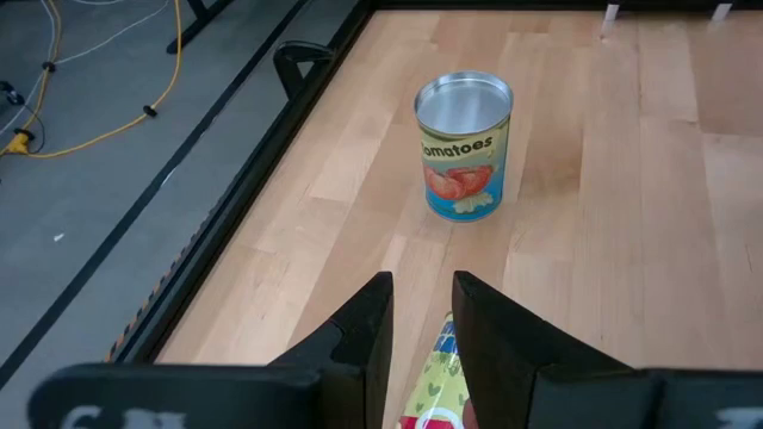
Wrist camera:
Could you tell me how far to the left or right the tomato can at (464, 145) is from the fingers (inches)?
Right: 1.7 in.

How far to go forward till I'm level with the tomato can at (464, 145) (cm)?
16.3 cm.

